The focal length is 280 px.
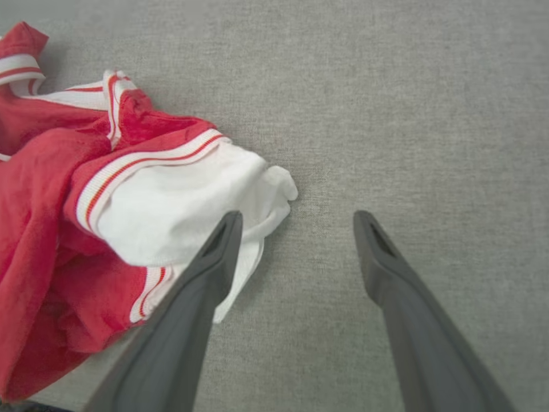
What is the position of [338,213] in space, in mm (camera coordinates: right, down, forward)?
(36, 4, 155)

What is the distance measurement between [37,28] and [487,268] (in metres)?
0.40

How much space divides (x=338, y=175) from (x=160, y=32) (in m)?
0.18

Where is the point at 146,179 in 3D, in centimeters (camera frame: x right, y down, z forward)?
(-5.5, -1.1, 12.2)

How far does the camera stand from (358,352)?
0.459ft

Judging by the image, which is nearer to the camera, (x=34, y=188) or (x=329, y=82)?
(x=34, y=188)

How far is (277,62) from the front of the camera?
0.18 m

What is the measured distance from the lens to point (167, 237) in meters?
0.11

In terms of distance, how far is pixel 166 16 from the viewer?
21.7cm

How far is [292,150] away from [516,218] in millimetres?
128

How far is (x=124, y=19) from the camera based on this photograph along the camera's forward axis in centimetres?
22.7

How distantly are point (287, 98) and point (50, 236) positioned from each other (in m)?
0.15

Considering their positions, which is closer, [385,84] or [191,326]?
[191,326]

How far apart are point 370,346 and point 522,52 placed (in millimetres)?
199

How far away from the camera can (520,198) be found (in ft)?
0.45

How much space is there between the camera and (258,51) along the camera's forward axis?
0.620 ft

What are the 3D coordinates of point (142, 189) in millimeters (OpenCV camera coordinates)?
(-55, -7, 119)

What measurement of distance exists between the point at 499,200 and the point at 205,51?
20.9 centimetres

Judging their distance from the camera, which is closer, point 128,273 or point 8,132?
point 128,273

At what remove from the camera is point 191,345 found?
62mm

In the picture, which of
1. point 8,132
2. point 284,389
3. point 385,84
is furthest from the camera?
point 8,132

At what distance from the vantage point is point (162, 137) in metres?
0.15

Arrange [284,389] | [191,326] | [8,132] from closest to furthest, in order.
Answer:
1. [191,326]
2. [284,389]
3. [8,132]
